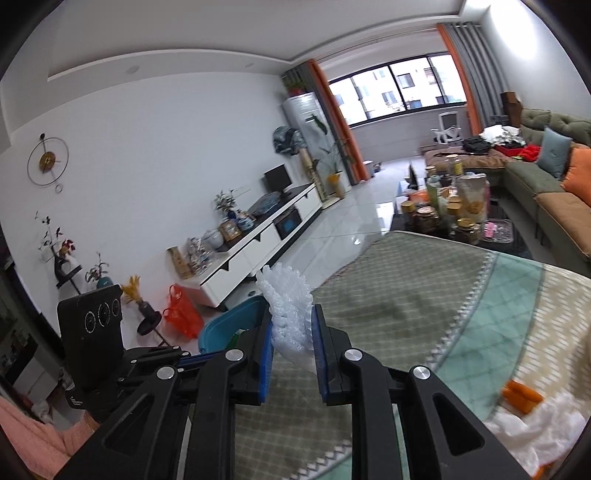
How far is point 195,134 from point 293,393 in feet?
7.795

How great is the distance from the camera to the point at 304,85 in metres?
2.874

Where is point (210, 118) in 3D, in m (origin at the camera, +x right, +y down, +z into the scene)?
(-0.888, -1.481, 2.046)

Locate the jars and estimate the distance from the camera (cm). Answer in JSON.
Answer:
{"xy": [454, 208], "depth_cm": 73.4}

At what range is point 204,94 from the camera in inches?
77.01

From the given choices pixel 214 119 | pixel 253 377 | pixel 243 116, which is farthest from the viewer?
pixel 243 116

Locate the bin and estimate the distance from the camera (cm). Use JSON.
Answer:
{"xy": [222, 325], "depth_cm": 51.4}

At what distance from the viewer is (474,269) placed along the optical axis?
0.229 m

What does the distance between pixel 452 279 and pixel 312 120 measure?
3.316 meters

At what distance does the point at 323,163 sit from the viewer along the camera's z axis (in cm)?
313.1

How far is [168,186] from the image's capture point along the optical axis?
1699mm

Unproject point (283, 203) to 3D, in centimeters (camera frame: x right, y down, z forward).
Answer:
(-9.4, -55.7, 245.8)

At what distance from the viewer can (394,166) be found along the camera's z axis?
12.040 ft

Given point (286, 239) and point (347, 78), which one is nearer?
point (286, 239)

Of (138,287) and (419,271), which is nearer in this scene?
(419,271)

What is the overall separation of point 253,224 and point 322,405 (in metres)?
2.055

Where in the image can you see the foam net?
[286, 310]

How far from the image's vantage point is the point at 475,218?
758 mm

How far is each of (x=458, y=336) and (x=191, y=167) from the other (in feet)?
7.334

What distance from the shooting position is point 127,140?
1358 mm
